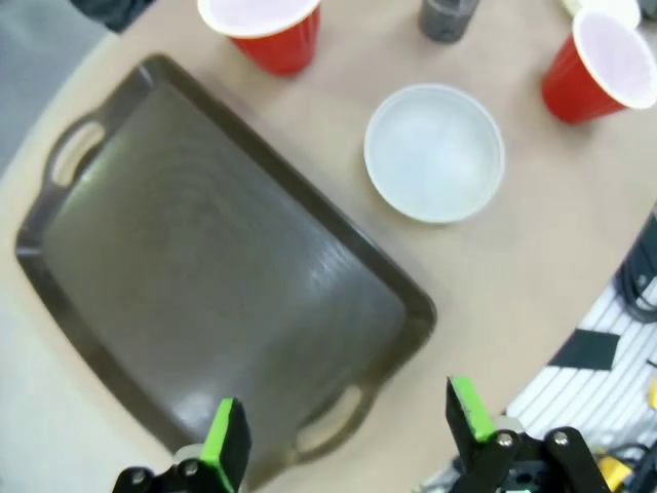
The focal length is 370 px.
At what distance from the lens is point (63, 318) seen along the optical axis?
323mm

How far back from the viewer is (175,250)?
13.00 inches

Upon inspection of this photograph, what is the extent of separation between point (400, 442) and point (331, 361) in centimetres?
11.0

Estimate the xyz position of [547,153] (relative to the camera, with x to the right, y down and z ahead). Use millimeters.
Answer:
(216, -97, 315)

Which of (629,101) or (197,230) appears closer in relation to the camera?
(629,101)

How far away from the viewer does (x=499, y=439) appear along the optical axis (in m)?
0.086

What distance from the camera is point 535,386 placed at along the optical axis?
1.481ft

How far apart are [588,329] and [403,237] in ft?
1.180

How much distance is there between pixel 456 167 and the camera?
312 millimetres

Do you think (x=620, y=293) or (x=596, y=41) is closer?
(x=596, y=41)

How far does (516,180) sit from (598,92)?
0.119 meters

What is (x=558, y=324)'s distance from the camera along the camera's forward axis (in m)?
0.315

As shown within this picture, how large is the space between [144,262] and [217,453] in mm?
281

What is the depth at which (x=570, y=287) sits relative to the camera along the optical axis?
314 mm

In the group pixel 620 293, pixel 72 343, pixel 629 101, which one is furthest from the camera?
pixel 620 293

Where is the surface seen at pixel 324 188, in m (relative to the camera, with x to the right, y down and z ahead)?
(-0.003, -0.056, 0.328)

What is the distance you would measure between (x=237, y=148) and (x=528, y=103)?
289mm

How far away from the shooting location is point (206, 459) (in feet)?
0.309

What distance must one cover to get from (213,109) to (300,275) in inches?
6.93

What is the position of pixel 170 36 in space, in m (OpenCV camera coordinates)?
(-0.173, -0.237, 0.337)

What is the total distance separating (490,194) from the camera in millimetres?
292

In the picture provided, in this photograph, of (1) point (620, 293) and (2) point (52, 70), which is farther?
(1) point (620, 293)

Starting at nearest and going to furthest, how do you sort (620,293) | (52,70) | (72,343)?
1. (72,343)
2. (52,70)
3. (620,293)
